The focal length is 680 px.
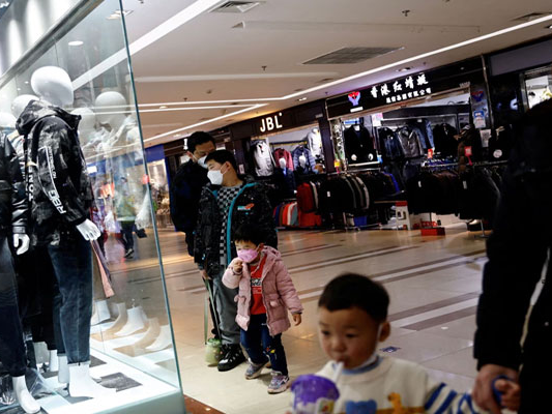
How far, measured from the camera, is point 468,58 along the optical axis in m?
10.9

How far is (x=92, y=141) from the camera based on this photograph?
3.38 m

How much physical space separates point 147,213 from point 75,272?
455 millimetres

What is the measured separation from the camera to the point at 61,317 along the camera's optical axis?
11.1ft

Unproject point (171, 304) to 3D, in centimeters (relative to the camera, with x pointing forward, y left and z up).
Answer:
(721, 111, -104)

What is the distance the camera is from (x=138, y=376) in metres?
3.47

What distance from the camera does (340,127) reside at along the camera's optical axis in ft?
45.7

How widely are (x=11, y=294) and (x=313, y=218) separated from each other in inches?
427

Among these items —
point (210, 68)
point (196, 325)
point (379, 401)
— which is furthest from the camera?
point (210, 68)

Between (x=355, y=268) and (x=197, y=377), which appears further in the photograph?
(x=355, y=268)

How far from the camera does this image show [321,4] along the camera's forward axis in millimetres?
6551

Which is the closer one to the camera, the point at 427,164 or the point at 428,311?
the point at 428,311

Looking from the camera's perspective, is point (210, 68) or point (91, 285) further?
point (210, 68)

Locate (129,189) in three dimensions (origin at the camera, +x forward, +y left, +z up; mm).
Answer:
(3395, 727, 85)

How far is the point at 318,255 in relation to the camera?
9.51 meters

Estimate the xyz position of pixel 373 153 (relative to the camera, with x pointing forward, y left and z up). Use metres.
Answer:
(13.38, -1.93, 1.06)

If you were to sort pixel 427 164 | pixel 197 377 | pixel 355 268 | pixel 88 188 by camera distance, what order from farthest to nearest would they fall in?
pixel 427 164, pixel 355 268, pixel 197 377, pixel 88 188

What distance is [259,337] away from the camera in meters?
3.95

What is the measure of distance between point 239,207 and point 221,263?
1.33 ft

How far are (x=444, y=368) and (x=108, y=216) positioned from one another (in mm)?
1921

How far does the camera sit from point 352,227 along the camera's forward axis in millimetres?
12676

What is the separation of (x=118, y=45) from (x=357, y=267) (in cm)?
490

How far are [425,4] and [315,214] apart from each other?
715 cm
